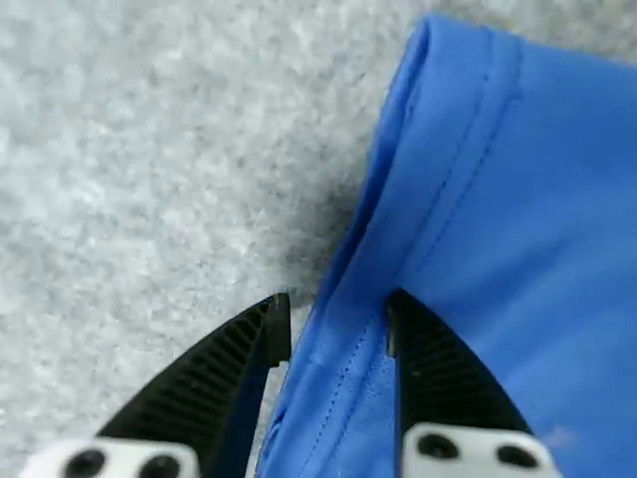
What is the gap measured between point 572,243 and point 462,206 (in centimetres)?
3.1

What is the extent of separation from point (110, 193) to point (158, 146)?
0.059 ft

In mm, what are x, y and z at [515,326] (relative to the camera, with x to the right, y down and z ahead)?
(58, 26, 127)

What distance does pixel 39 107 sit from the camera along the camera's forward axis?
3.88 inches

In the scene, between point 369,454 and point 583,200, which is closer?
point 583,200

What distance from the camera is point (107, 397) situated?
0.487ft

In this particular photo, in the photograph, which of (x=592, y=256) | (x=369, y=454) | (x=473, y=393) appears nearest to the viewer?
(x=473, y=393)

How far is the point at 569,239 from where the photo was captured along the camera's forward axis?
11.6 centimetres

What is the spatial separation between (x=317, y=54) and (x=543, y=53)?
0.157 feet

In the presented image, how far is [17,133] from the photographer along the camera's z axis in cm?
10.1

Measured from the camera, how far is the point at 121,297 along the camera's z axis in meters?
0.128

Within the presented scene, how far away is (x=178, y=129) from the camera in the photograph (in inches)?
4.04

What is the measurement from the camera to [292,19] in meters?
0.092

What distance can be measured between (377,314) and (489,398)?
0.043 meters

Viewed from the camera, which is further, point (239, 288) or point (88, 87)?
point (239, 288)

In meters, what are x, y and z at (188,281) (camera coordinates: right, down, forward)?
(-0.033, 0.013, 0.126)

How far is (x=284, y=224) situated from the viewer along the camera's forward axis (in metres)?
0.118

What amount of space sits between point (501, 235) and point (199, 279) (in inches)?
3.19

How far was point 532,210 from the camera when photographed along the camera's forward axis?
113mm

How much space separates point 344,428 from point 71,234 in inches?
3.92

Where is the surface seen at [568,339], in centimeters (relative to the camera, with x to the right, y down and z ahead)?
(7.3, 2.9, 12.6)

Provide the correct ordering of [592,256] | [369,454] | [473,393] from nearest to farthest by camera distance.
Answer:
[473,393] → [592,256] → [369,454]
